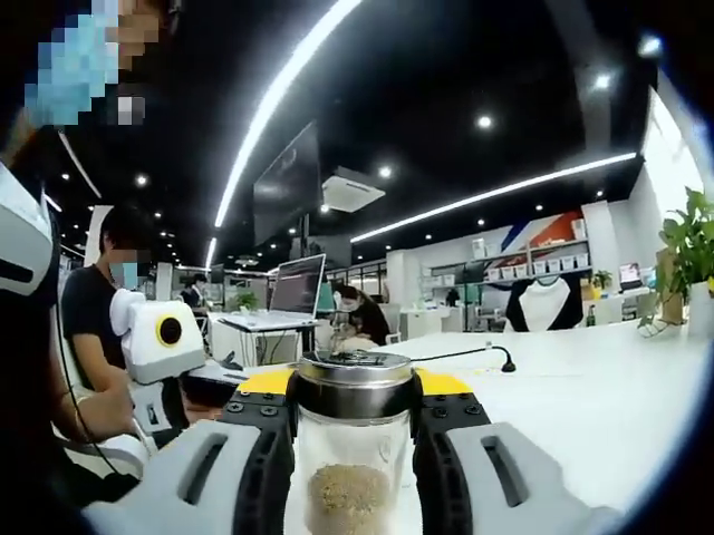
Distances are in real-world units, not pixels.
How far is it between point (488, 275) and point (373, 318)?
368.3 cm

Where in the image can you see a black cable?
(509, 365)

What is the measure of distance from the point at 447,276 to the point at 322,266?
511.4 cm

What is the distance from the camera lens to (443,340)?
3.144ft

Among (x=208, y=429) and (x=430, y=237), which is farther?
(x=430, y=237)

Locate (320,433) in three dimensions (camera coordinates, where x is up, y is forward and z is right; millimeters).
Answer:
(-70, 80, -14)

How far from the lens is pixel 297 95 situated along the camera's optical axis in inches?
76.78

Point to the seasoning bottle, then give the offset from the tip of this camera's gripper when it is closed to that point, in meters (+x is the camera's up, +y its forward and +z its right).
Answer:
(351, 446), offset (-0.018, -0.052, -0.012)

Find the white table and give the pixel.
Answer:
[602, 390]

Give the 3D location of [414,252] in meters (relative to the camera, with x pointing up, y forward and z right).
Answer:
(0.395, 6.119, 1.598)

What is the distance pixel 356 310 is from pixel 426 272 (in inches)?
150.35

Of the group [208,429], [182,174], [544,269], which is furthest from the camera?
[544,269]

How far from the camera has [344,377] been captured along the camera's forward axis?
8.3 cm

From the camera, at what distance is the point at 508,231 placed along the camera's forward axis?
4604mm

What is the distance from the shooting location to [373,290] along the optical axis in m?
6.016

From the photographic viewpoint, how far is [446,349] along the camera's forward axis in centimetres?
75.3

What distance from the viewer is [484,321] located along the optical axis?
4126mm

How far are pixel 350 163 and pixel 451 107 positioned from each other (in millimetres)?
1694

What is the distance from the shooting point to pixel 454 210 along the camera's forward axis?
4793 millimetres

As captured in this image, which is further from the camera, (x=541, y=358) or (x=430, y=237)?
(x=430, y=237)
